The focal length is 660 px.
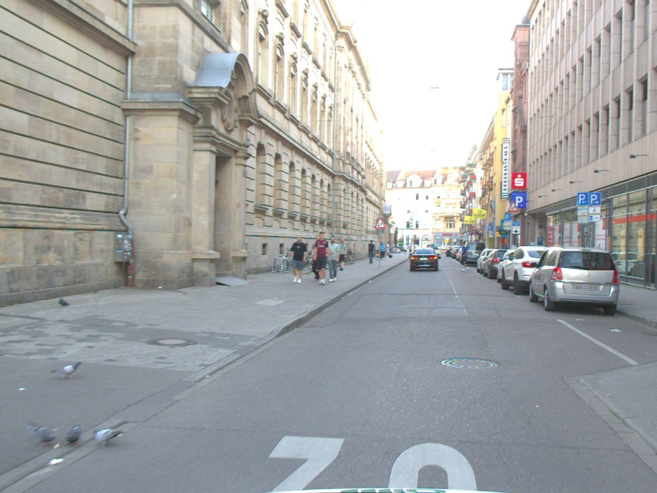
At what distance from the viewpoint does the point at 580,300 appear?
1591cm

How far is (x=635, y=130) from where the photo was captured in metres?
24.8

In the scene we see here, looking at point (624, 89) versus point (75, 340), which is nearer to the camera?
point (75, 340)

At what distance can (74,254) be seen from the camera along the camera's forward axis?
15828 millimetres

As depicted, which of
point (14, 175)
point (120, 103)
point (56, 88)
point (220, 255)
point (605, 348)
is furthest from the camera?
point (220, 255)

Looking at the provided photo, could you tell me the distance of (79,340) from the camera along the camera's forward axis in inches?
407

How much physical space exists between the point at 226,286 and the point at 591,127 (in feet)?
67.7

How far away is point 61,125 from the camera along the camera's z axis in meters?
15.7

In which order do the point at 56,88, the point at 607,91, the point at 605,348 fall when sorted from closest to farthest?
the point at 605,348 < the point at 56,88 < the point at 607,91

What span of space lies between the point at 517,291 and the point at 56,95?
597 inches

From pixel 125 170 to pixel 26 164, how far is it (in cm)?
451

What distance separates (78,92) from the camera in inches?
643

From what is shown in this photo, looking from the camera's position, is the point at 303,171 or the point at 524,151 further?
the point at 524,151

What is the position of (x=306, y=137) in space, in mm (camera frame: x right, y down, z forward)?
(-1310, -6322, 40425)

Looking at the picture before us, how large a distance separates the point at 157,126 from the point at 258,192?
12381 millimetres

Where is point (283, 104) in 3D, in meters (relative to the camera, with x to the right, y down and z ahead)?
(-2.32, -6.92, 34.08)

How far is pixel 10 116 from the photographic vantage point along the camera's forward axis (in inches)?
538

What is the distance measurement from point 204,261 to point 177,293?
2.53 metres

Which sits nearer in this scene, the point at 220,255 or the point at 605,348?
the point at 605,348

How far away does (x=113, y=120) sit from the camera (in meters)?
18.1

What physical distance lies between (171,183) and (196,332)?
7930 mm

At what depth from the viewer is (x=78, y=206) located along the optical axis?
1641cm

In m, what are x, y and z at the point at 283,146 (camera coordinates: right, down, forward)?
(-2.33, -4.87, 34.11)
